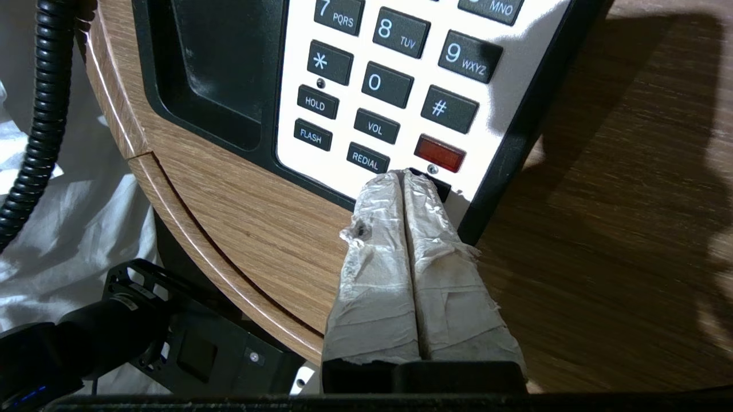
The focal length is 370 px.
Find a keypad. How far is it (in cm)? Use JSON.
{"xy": [401, 30], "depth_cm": 9.8}
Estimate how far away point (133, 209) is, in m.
0.615
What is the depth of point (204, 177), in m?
0.194
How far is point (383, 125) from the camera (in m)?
0.112
